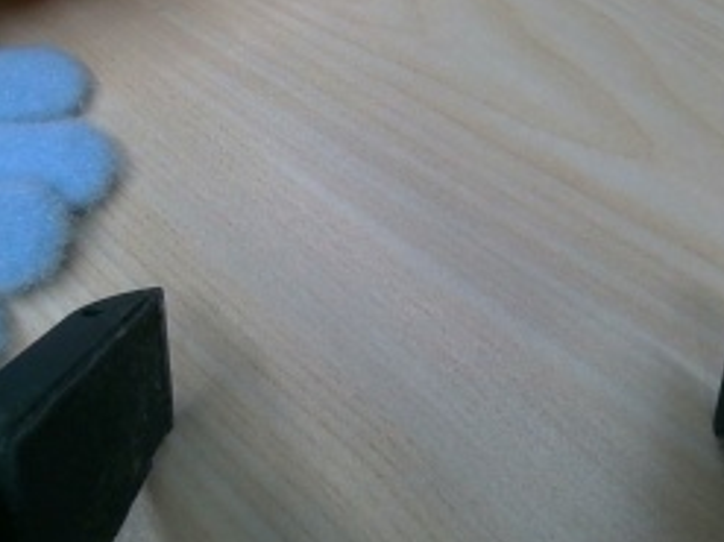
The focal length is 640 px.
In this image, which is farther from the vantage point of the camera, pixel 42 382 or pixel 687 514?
pixel 687 514

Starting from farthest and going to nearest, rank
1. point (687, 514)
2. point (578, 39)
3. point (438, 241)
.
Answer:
point (578, 39)
point (438, 241)
point (687, 514)

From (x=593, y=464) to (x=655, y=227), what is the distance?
47mm

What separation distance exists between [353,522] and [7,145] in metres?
0.09

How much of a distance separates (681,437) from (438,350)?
0.04m

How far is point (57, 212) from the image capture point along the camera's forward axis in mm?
113

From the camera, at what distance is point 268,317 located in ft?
0.36

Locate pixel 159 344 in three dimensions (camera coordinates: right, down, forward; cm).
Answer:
(-2.6, 0.9, 8.2)

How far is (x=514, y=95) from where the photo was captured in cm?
13.2

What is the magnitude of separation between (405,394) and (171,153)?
67 millimetres

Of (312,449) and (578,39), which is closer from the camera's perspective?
(312,449)

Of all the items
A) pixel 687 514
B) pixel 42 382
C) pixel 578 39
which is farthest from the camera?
pixel 578 39

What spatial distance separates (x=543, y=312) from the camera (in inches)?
4.26

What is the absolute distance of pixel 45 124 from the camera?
125mm

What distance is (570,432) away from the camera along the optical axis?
9.8 centimetres

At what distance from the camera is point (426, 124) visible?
129 millimetres

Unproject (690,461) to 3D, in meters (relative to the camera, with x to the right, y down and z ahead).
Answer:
(0.050, 0.029, 0.095)

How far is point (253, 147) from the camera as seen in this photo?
5.00 inches

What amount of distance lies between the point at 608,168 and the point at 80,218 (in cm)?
10.1

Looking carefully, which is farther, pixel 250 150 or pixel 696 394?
pixel 250 150

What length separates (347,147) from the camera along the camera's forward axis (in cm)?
12.6

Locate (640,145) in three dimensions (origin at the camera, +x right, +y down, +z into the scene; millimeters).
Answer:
(56, -25, 125)

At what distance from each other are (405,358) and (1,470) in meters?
0.06
